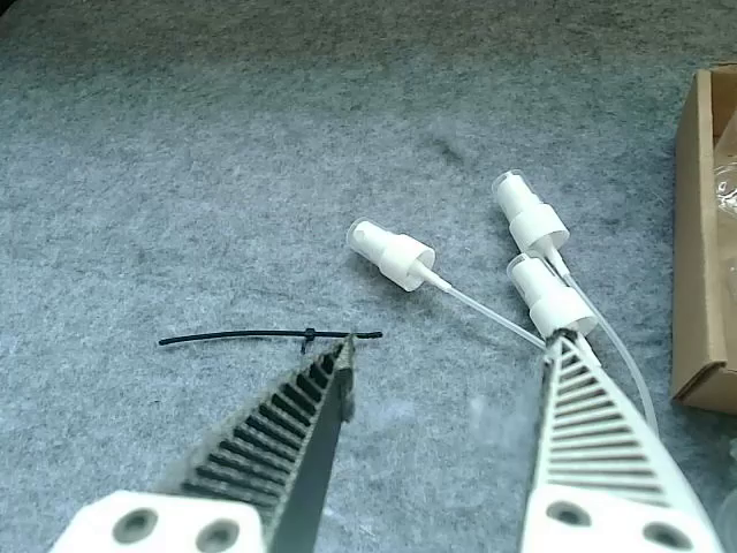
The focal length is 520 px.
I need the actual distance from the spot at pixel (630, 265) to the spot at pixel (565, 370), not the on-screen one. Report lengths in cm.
15.4 cm
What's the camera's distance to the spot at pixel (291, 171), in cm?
30.4 cm, roughly.
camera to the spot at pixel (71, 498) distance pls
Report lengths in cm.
Depth: 22.3 cm.
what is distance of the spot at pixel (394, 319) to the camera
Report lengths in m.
The spot at pixel (394, 319) sits about 0.243 m away.
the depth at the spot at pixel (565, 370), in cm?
About 10.8 cm from the camera.
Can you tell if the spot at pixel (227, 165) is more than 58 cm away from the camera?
No
